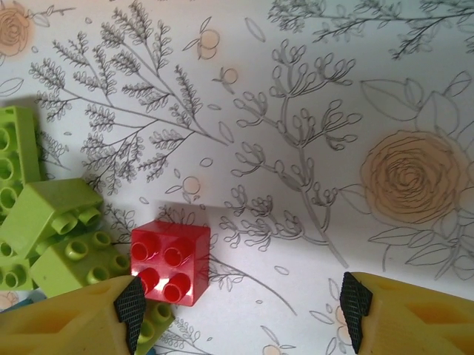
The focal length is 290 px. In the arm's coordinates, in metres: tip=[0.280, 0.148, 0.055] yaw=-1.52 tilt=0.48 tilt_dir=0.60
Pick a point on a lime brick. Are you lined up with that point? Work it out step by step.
Lime brick: at (53, 208)
Spot straight below the gripper: (265, 249)
Error right in the picture ≈ -0.089 m
Error up in the picture ≈ 0.022 m
Picture right, in the arm's axes = (cos(yaw), sin(yaw)) = (cos(-1.52), sin(-1.52)) = (0.051, -0.999)
Picture up, in the arm's axes = (-sin(yaw), cos(yaw)) = (0.999, 0.051)
Move = error right · picture right + error up · picture up = -0.089 · (0.051, -0.999) + 0.022 · (0.999, 0.051) = (0.017, 0.090) m
Target = tip + move = (0.280, 0.148) + (0.017, 0.090) = (0.297, 0.238) m
Distance to move = √(0.017² + 0.090²) = 0.092 m
Lined up (within 0.02 m)? 0.092 ≥ 0.02, so no
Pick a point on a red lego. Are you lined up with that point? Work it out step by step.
Red lego: at (168, 251)
Spot straight below the gripper: (265, 249)
Error right in the picture ≈ -0.039 m
Error up in the picture ≈ 0.003 m
Picture right, in the arm's axes = (cos(yaw), sin(yaw)) = (cos(-1.52), sin(-1.52)) = (0.051, -0.999)
Picture up, in the arm's axes = (-sin(yaw), cos(yaw)) = (0.999, 0.051)
Move = error right · picture right + error up · picture up = -0.039 · (0.051, -0.999) + 0.003 · (0.999, 0.051) = (0.001, 0.039) m
Target = tip + move = (0.280, 0.148) + (0.001, 0.039) = (0.281, 0.187) m
Distance to move = √(0.001² + 0.039²) = 0.039 m
Lined up (within 0.02 m)? 0.039 ≥ 0.02, so no
